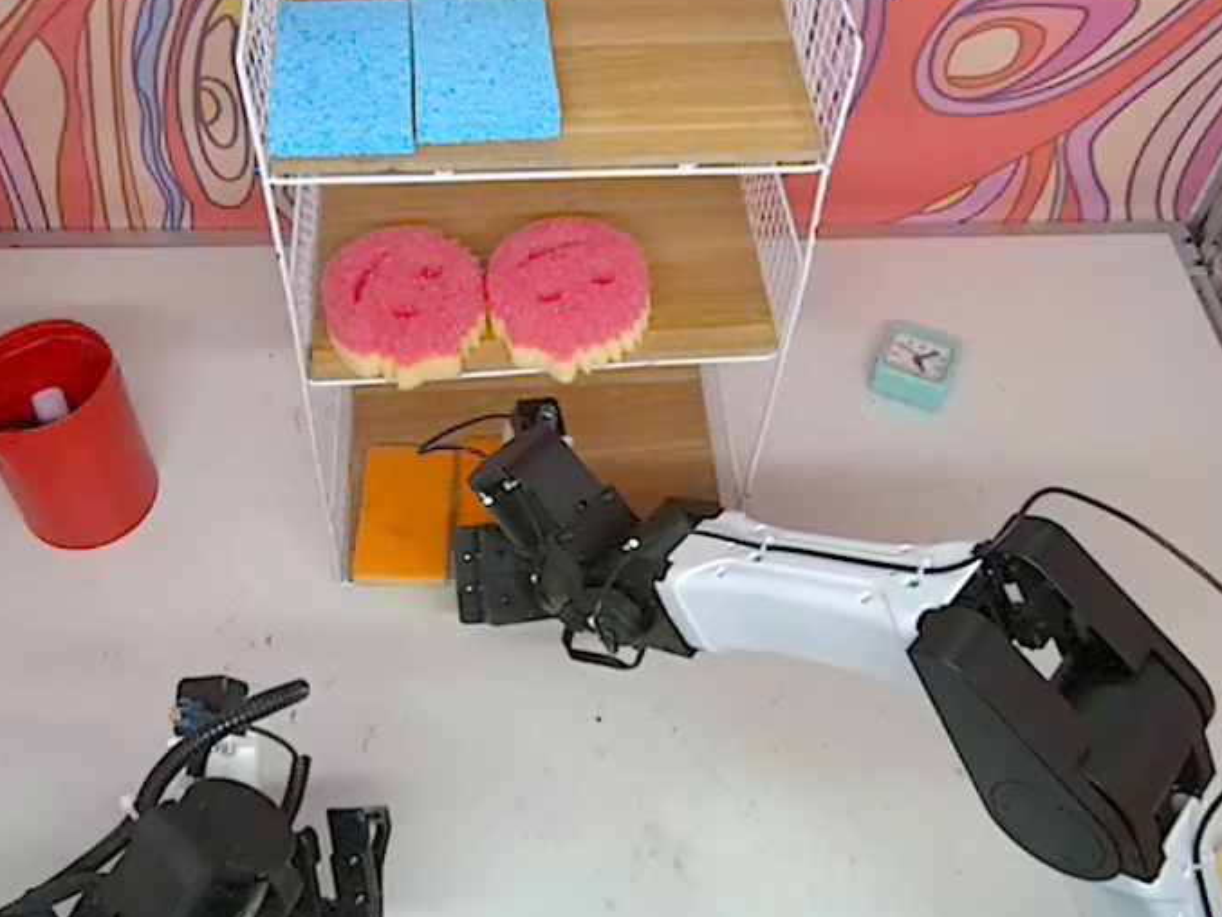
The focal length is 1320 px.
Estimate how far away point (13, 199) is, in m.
1.239
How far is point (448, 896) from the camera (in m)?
0.867
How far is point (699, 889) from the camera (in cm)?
86.1
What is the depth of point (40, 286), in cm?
124.4
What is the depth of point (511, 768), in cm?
90.8
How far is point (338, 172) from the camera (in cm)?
70.3
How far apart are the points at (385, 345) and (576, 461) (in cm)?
13.2
